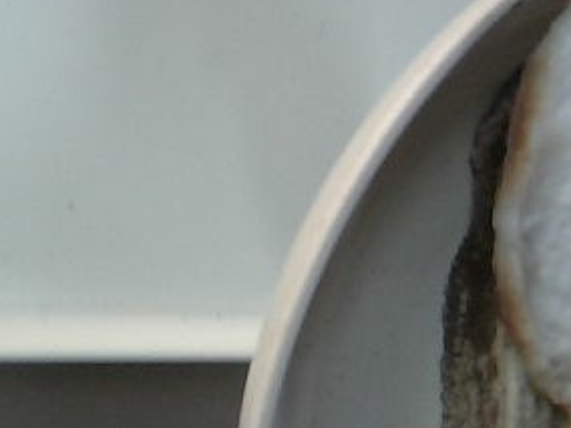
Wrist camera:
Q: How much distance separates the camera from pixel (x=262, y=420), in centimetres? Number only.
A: 15.3
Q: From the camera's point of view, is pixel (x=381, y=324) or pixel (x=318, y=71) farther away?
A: pixel (x=318, y=71)
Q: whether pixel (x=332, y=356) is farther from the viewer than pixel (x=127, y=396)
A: no
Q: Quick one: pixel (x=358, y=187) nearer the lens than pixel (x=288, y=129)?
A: yes
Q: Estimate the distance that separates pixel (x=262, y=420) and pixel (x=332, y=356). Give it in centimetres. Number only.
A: 2.3
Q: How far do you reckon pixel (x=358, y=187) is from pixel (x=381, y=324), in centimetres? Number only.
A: 3.5
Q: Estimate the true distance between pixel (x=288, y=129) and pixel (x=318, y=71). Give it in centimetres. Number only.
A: 1.9
